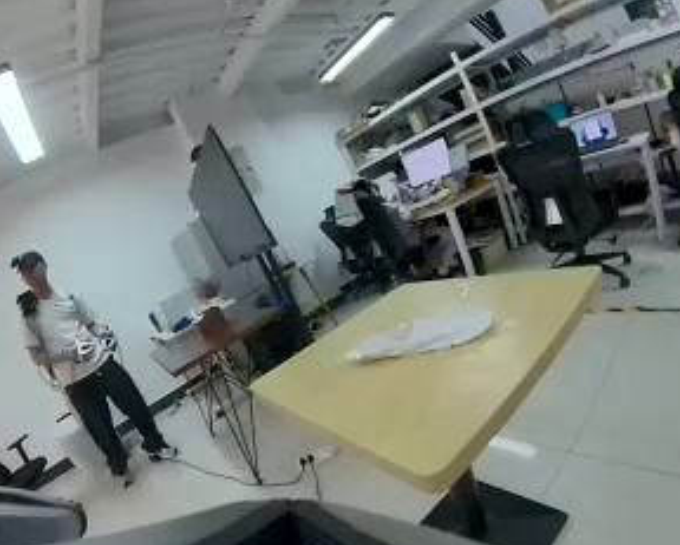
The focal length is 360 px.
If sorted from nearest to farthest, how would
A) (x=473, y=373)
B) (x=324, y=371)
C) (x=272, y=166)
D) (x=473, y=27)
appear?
(x=473, y=373), (x=324, y=371), (x=272, y=166), (x=473, y=27)

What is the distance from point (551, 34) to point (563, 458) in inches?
134.57

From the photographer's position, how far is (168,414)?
2.851 m

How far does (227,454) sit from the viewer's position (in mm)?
1924

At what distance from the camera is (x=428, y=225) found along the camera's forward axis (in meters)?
3.389

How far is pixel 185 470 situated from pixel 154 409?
4.212ft

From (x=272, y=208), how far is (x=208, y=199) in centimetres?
155.9

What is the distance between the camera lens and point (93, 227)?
2850mm

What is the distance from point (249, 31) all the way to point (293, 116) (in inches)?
54.78

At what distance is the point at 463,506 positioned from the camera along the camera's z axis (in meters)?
0.770

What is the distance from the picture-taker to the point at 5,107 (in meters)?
1.433

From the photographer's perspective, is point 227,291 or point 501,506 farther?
point 227,291

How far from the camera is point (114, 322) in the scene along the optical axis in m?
2.832

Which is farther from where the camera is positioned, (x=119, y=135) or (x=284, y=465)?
(x=119, y=135)

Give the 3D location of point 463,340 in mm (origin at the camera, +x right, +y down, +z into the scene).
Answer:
(224, 119, 620)

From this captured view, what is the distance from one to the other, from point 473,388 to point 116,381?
234.6 centimetres

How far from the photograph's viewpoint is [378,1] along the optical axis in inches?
132.22

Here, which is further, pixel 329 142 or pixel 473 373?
pixel 329 142

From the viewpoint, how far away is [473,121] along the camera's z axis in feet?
11.501

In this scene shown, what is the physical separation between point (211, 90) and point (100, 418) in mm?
3419

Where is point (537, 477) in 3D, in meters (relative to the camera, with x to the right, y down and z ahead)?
(0.684, 0.664, 1.012)

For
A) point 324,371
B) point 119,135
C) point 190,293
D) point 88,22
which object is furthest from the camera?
point 119,135

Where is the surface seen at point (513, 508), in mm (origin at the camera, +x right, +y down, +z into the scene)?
(561, 710, 916)
